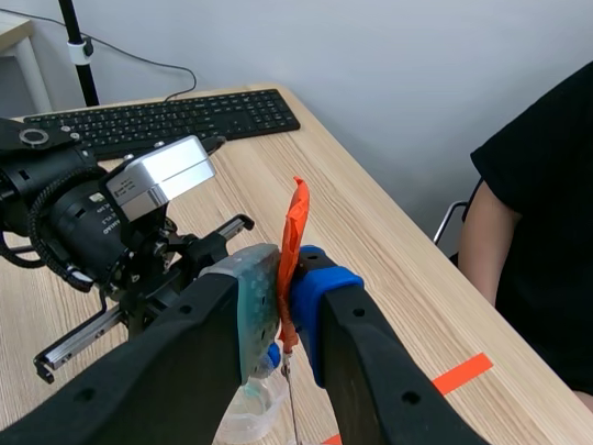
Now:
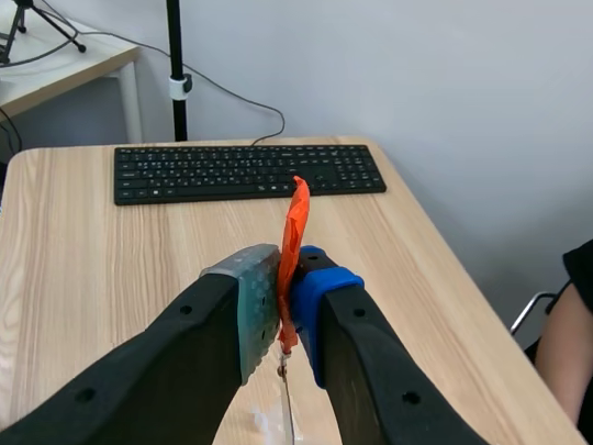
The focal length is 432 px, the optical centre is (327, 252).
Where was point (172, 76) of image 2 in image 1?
[70, 40]
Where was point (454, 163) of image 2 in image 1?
[362, 95]
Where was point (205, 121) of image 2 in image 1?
[116, 86]
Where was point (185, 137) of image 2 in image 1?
[95, 101]
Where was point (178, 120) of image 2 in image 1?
[85, 85]
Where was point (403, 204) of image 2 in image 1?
[318, 139]
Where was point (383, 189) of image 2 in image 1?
[297, 126]
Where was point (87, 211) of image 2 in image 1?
hidden
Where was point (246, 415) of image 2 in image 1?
hidden
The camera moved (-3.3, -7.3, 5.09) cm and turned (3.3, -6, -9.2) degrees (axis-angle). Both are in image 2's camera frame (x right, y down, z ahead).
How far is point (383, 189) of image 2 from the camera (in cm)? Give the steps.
In image 1: (297, 126)
Lens distortion: small
With the camera's turn undone = (297, 126) rotated by (-3.3, 6, 9.2) degrees = (360, 153)
Shift in y = 153 - 189 = -36 px
Pixels from centre = 153 - 252 = -99 px
Depth = (focal length · move down - pixels from centre · move ahead) / shift = (432 · (-7.3) - (-99) · 5.09) / (-36) = (-3153.6 - (-503.91)) / (-36) = -2649.69 / (-36) = 73.6 cm
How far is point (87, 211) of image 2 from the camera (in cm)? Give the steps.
In image 1: hidden, so can't triangulate
Estimated depth ≈ 57.9 cm
